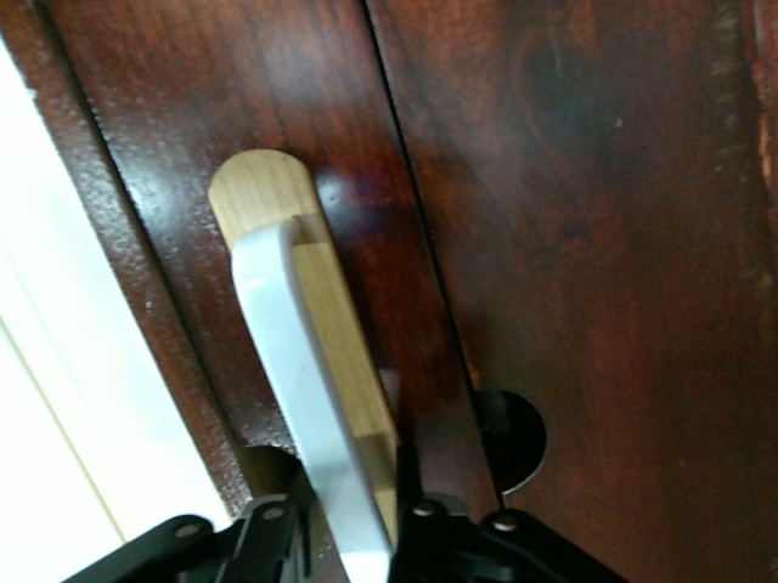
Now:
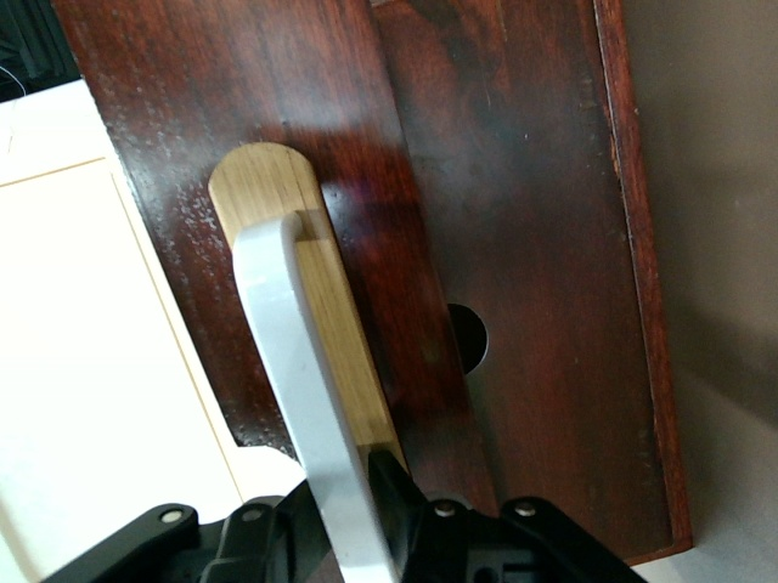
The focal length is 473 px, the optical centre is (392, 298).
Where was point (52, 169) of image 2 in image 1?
out of view
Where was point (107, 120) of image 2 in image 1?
moved
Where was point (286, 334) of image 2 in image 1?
moved
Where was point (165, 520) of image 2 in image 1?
on the gripper
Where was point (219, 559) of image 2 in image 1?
on the gripper
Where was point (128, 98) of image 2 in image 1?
moved
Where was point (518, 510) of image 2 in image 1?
on the gripper
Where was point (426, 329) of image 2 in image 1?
moved
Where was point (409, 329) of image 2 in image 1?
moved
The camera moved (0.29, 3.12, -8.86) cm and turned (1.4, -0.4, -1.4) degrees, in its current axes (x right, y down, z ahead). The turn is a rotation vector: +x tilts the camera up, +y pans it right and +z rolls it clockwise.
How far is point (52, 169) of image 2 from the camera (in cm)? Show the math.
In image 1: out of view, so can't triangulate
Depth ≈ 22.5 cm
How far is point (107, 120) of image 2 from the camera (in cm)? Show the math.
In image 1: it moved, so can't triangulate
Depth ≈ 12.8 cm
